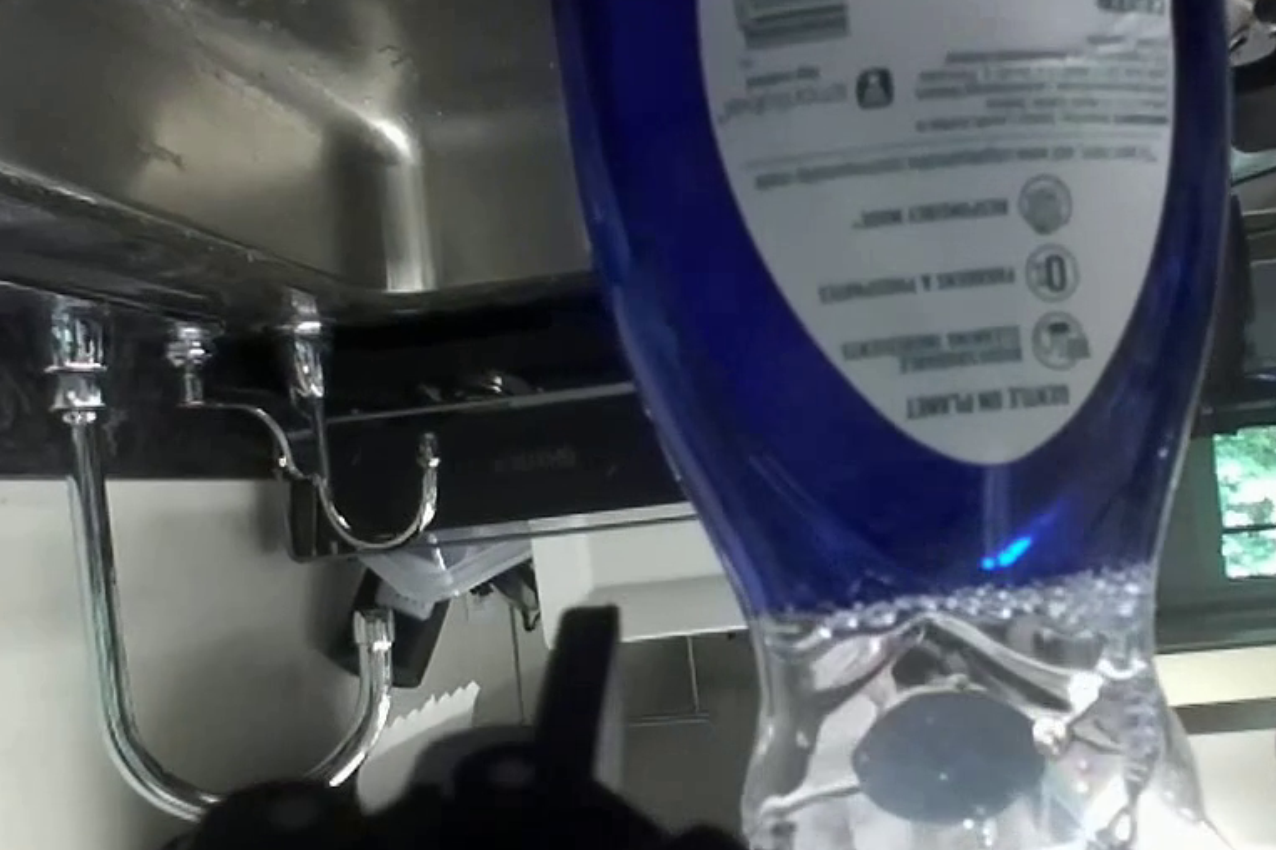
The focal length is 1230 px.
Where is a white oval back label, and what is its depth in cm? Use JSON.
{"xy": [947, 231], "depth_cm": 17.7}
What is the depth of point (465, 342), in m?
0.89
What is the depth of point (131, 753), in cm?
62.1
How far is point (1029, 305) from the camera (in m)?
0.18
